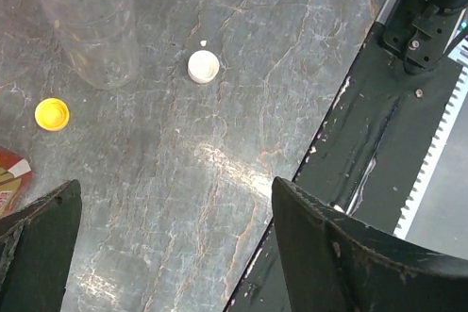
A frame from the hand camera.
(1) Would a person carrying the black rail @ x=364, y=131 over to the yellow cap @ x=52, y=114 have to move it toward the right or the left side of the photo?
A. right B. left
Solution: B
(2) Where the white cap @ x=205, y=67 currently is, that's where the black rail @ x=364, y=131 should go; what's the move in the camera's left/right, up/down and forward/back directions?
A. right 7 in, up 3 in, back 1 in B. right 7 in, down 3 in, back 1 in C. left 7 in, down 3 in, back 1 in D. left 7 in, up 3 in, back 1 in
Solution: D
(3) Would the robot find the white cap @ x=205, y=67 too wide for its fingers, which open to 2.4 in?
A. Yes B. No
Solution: B
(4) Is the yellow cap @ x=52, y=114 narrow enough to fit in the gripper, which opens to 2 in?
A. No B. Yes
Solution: B
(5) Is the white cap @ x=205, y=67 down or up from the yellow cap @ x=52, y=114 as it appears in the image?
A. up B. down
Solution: A
